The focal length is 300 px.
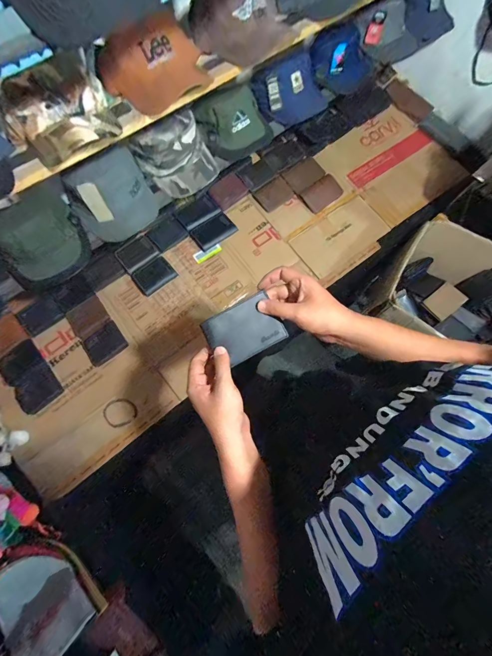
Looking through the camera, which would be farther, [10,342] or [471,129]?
[471,129]

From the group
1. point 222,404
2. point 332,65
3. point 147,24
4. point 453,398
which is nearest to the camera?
point 453,398

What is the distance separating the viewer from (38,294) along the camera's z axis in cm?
85.4

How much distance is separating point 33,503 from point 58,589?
214 millimetres

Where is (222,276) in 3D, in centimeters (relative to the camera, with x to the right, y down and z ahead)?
(-7.4, -16.2, 95.2)

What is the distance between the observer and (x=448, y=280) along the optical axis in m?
0.975

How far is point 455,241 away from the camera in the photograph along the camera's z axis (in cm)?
93.0

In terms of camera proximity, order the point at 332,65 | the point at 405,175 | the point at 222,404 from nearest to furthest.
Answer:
the point at 222,404
the point at 332,65
the point at 405,175

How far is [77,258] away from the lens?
732 mm

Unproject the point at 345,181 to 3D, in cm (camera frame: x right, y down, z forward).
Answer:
(34.5, -50.9, 104.6)

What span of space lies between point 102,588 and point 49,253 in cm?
80.0

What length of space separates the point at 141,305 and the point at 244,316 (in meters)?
0.555

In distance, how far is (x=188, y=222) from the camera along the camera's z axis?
97.6 centimetres

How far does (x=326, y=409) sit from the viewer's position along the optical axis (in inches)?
16.03

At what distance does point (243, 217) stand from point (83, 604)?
1.100 metres

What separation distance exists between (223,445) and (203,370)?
0.366 ft

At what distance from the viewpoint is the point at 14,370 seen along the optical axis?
0.867 m

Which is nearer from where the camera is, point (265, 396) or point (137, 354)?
point (265, 396)

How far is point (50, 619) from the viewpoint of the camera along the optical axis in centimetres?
66.1

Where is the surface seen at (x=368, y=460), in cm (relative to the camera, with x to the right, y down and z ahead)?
(10.8, 11.7, 26.5)

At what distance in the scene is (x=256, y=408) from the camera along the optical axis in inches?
17.19

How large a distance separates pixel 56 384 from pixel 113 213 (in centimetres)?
54.7

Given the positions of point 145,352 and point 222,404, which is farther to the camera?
point 145,352
